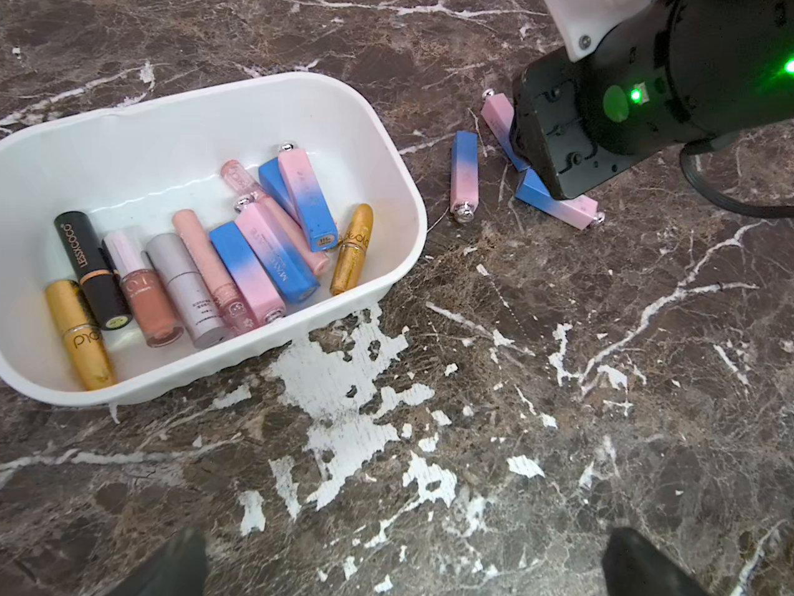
To point right at the white plastic rectangular storage box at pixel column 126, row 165, the image-frame shift for the gripper is up.
The left/right displacement of the lipstick at pixel column 80, row 243 relative to the tool tip is 8.3 inches to the left.
With the gripper as reference, the white plastic rectangular storage box sits to the left.
Looking down the gripper's axis, the fingertips are behind the white plastic rectangular storage box by 9.2 inches.
Along the gripper's pointing direction, the lipstick at pixel column 80, row 243 lies ahead of the fingertips by 7.8 inches.
